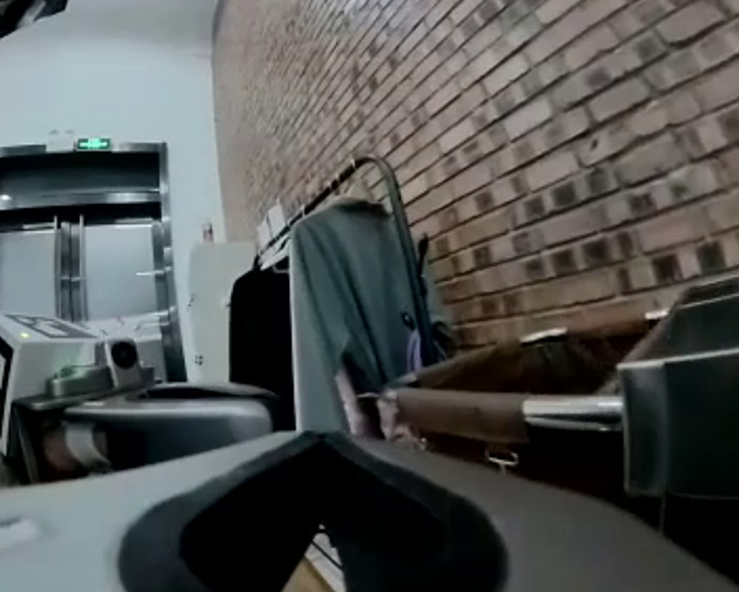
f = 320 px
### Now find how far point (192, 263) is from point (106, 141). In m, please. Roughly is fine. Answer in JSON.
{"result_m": 1.84}

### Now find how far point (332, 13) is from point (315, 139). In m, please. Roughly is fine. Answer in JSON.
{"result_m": 0.56}

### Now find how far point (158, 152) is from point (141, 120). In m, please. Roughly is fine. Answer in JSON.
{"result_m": 0.45}

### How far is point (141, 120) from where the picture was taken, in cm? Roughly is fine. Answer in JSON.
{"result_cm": 245}

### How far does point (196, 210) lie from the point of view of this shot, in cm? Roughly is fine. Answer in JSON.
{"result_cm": 267}

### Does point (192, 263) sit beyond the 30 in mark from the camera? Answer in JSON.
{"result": true}

